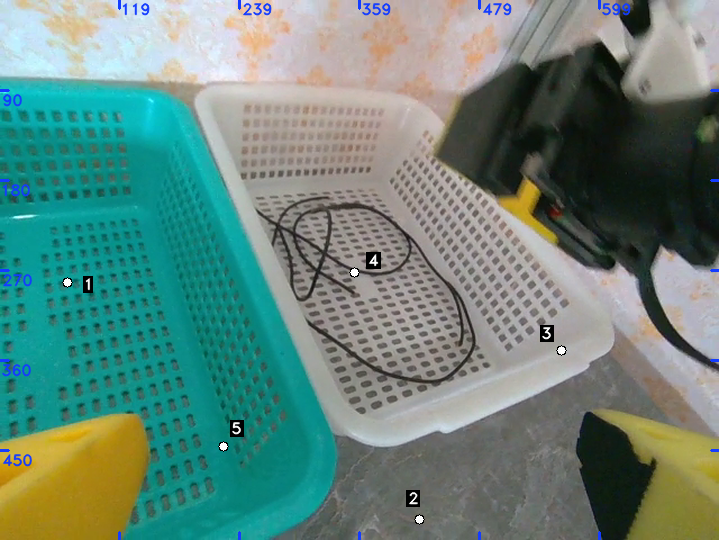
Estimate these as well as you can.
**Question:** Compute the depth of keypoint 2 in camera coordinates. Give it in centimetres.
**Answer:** Approx. 31.7 centimetres

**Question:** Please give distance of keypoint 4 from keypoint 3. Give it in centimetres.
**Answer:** Approx. 19.9 centimetres

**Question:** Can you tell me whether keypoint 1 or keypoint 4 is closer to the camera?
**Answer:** Keypoint 1

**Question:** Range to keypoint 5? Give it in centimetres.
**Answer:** Approx. 30.2 centimetres

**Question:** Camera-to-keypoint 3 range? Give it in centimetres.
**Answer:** Approx. 34.1 centimetres

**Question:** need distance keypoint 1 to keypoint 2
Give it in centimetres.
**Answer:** Approx. 32.1 centimetres

